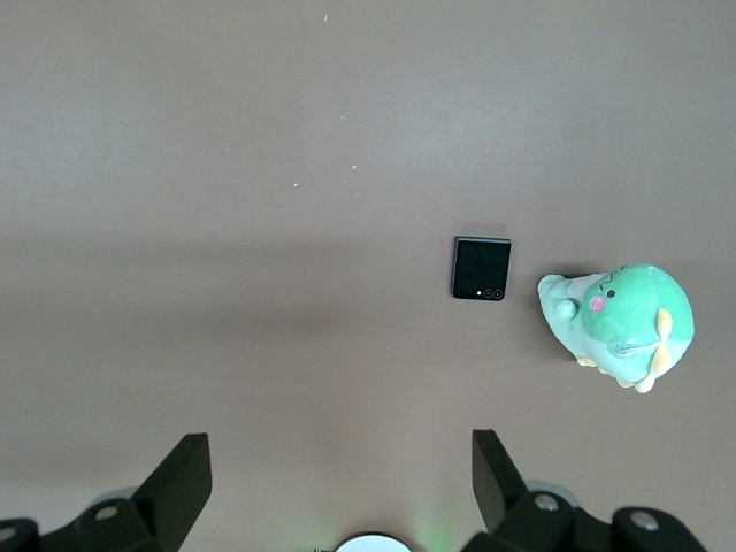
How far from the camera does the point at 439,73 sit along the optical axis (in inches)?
21.46

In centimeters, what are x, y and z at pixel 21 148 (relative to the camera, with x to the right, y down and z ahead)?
(-46.2, -17.0, 58.2)

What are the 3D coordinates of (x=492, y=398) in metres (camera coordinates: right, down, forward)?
(0.176, 0.174, 0.641)

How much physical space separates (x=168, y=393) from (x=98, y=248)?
0.756 ft

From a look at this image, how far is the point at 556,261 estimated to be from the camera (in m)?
0.59

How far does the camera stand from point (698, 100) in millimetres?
542

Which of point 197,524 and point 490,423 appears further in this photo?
point 197,524

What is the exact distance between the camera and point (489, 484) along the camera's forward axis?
0.415 feet

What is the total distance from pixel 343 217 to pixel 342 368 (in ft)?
0.70

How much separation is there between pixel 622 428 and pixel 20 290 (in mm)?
891

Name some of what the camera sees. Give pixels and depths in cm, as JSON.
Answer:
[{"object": "phone", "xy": [481, 268], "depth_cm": 59.4}]

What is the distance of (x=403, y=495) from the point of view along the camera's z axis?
2.240ft

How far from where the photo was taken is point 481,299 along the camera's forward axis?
1.990 feet

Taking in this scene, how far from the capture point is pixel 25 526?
9.9 centimetres

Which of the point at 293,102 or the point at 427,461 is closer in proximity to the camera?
the point at 293,102

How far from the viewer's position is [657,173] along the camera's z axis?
563mm

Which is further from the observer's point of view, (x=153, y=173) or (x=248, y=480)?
(x=248, y=480)

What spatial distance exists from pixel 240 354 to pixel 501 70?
51.3 centimetres
